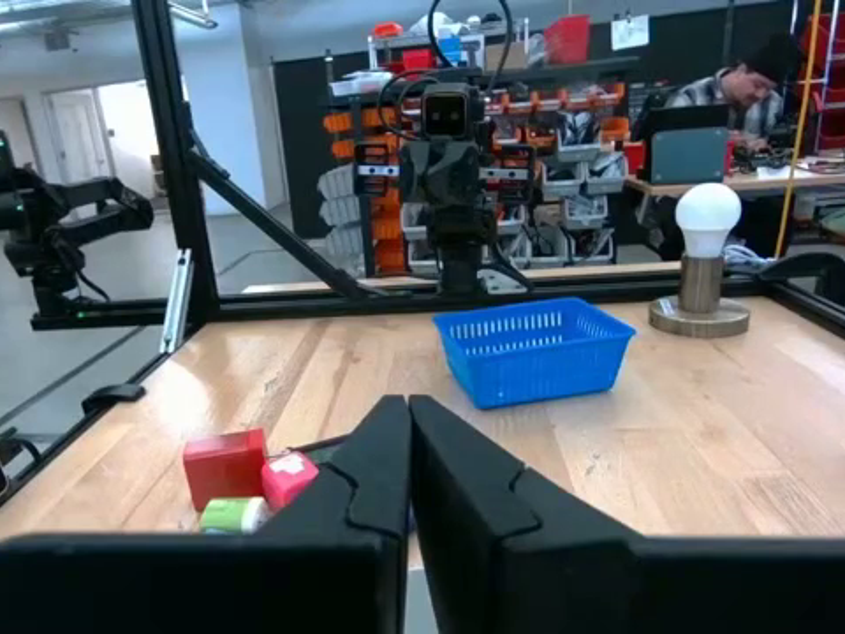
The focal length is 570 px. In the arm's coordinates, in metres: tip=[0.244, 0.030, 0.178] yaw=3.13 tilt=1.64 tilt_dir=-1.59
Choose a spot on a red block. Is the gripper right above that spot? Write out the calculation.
Red block: pixel (224, 458)
Spot straight below the gripper: below the image
Gap right in the image ≈ -0.111 m
Gap up in the image ≈ 0.243 m
Image right, in the arm's axes = (cos(yaw), sin(yaw)) = (cos(3.13), sin(3.13)) = (-1.000, 0.012)
Image up, in the arm's axes = (-sin(yaw), cos(yaw)) = (-0.012, -1.000)
Move = gap right · image right + gap up · image up = -0.111 · (-1.000, 0.012) + 0.243 · (-0.012, -1.000) = (0.108, -0.244) m
New position = tip + move = (0.244, 0.030) + (0.108, -0.244) = (0.352, -0.214) m
Length of the move = √(0.108² + (-0.244)²) = 0.267 m
Lined up (within 0.02 m)? 0.267 ≥ 0.02, so no
